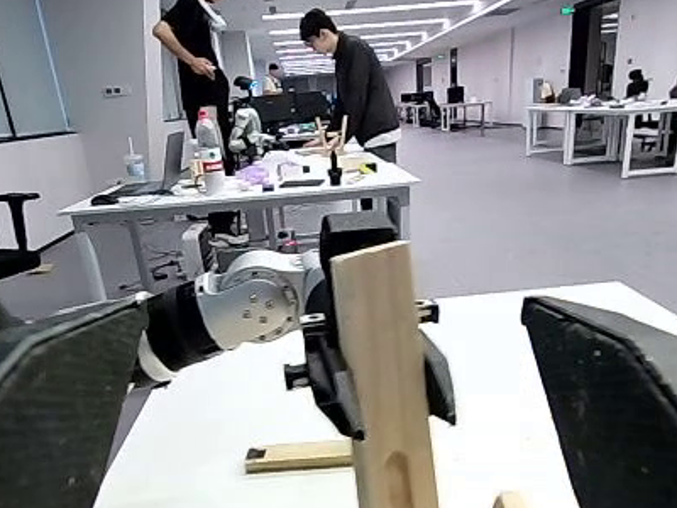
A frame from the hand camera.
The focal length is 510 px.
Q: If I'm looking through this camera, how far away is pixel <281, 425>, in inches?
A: 21.0
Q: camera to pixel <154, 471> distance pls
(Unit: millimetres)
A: 477
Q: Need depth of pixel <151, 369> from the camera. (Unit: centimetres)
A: 36.8
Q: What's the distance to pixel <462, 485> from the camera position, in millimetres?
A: 434
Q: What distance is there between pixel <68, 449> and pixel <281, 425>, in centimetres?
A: 48.9
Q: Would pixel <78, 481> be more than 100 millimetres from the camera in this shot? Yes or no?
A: No.
